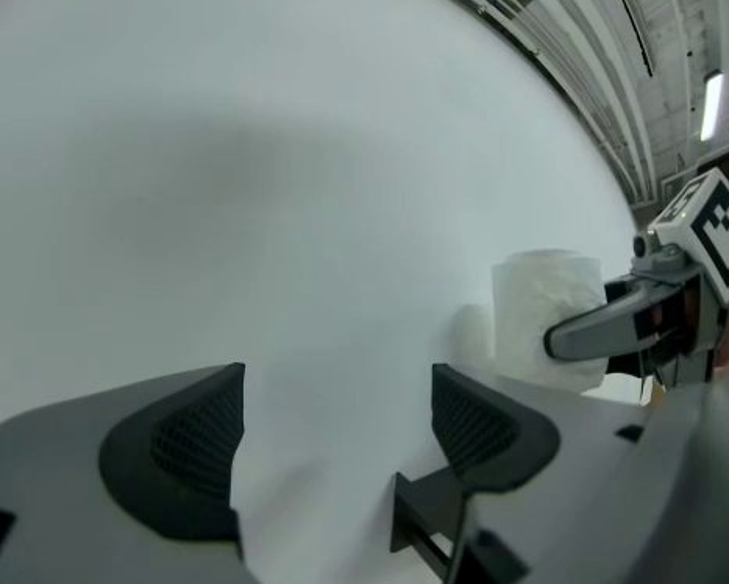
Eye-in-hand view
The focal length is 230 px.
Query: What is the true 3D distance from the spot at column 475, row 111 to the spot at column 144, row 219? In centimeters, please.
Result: 37.9
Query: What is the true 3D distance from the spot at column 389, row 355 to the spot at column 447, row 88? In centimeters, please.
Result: 32.6
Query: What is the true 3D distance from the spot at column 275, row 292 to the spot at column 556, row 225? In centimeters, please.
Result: 40.0
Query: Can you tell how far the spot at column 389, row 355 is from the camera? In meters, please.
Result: 0.168
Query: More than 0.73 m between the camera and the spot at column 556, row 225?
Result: no
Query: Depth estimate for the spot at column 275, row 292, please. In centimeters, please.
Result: 13.5
